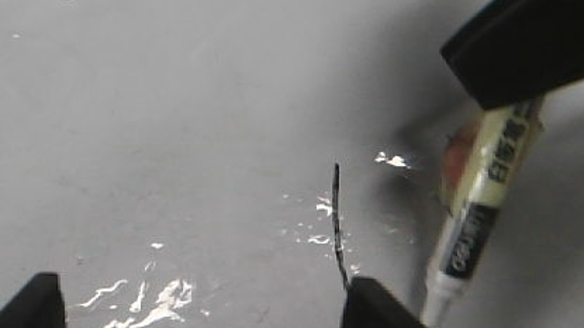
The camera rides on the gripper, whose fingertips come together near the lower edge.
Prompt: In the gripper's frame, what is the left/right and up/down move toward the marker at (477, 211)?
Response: right 0.089 m; down 0.031 m

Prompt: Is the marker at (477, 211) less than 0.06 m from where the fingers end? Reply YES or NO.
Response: NO

